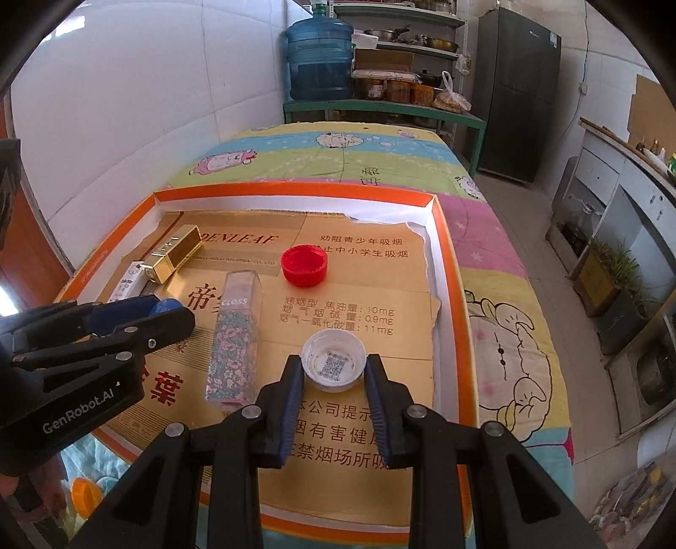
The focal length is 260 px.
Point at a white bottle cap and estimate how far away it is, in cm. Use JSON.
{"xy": [334, 359], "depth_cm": 12.3}
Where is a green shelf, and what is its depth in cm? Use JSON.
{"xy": [380, 107], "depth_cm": 78.5}
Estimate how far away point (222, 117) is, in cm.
47.3
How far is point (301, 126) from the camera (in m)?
0.506
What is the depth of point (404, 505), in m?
0.085
